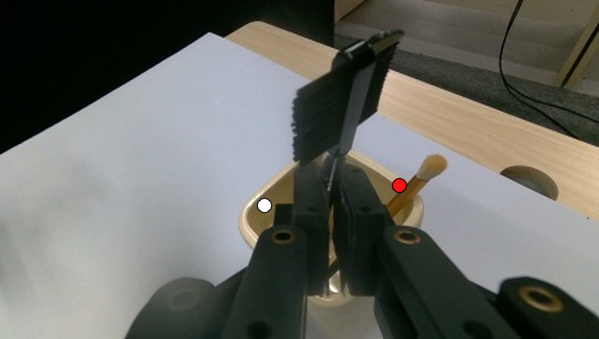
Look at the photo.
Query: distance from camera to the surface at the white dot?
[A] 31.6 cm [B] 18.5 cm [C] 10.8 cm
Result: B
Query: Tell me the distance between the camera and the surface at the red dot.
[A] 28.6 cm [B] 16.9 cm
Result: B
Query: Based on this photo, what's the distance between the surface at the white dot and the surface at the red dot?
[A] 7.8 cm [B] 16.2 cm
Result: A
